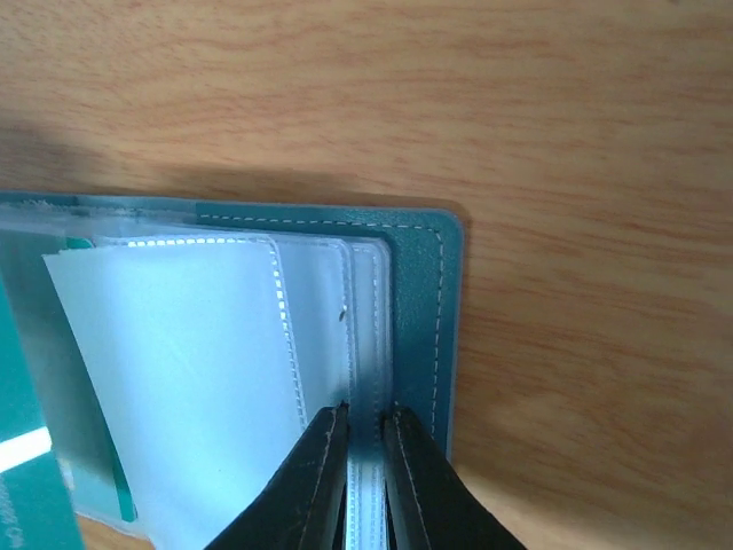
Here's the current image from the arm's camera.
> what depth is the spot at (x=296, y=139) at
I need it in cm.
9.2cm
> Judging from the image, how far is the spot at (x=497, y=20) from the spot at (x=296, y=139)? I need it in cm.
4.3cm
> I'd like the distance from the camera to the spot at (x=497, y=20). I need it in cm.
7.3cm
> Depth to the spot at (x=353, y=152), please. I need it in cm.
8.8cm
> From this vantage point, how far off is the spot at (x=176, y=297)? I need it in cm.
10.3cm
